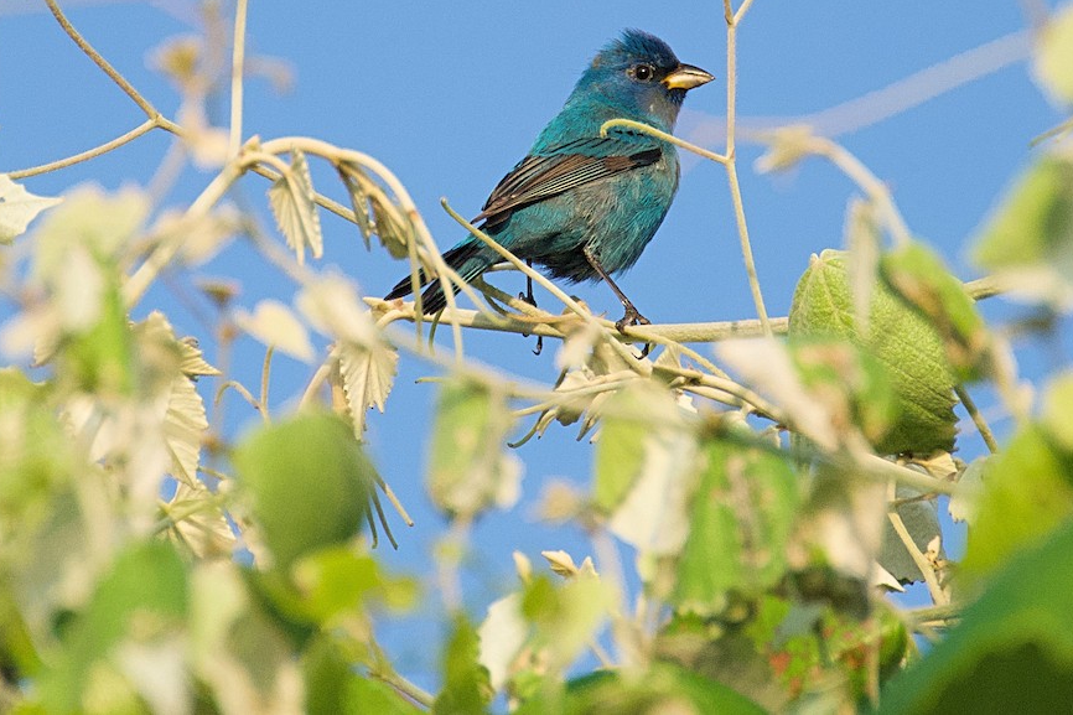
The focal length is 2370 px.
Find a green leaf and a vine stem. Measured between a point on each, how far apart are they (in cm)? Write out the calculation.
Green leaf: at (887, 346), depth ≈ 73.9 cm
Vine stem: at (730, 112), depth ≈ 68.5 cm
Difference across the image ≈ 8.7 cm
Depth difference = 73.9 − 68.5 = 5.4 cm
Total distance = √(difference across the image² + depth difference²) = √(8.7² + 5.4²) = 10.2 cm
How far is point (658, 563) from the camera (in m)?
0.592
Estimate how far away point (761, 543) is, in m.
0.588
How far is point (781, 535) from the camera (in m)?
0.587
